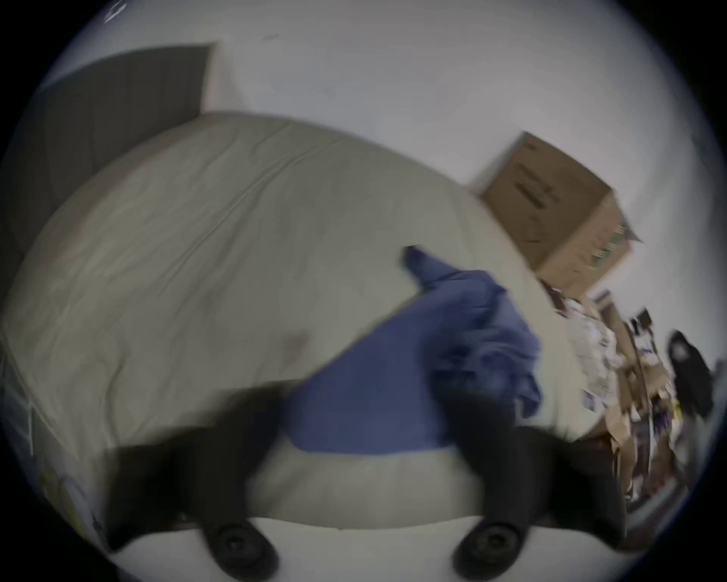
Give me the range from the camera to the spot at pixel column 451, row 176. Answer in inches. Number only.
34.5
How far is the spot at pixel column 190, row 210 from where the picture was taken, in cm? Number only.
20.6
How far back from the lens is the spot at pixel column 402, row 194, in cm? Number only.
45.6
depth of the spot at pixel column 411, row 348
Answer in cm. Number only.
21.5
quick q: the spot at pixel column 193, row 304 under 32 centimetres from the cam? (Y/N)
Y.
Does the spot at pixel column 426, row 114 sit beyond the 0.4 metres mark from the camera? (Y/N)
Y.
